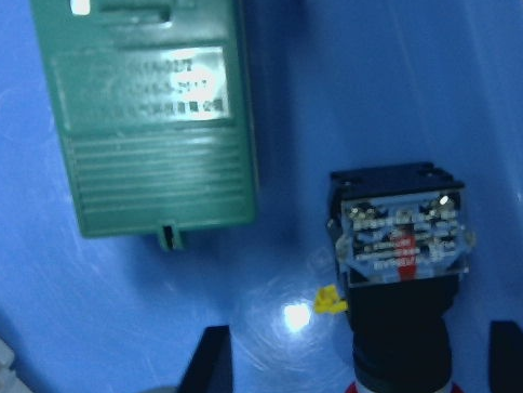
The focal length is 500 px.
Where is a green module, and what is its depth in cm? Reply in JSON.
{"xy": [148, 117], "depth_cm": 11.5}
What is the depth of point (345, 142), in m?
0.151
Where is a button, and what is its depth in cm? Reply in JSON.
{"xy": [403, 258], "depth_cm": 13.4}
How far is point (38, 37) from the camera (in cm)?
10.8
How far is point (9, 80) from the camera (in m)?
0.136
